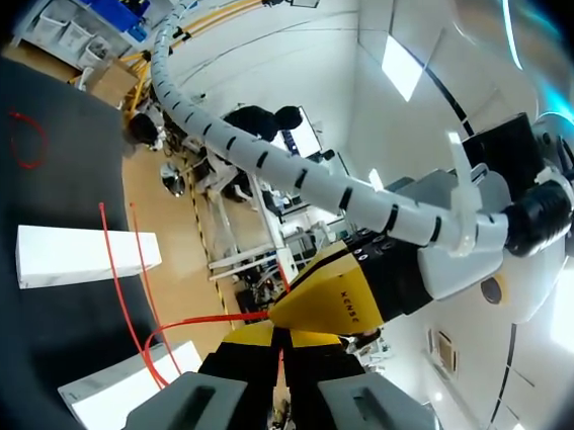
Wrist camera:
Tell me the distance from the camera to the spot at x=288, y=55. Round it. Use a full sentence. The spot at x=288, y=55 has a depth from the camera of 7 feet.
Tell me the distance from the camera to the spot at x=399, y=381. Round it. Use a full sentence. The spot at x=399, y=381 has a depth from the camera of 11 feet.
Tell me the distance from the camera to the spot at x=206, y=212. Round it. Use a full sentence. The spot at x=206, y=212 has a depth from the camera of 8 feet.
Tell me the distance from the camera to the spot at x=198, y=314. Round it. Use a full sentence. The spot at x=198, y=314 has a depth from the camera of 5 feet.
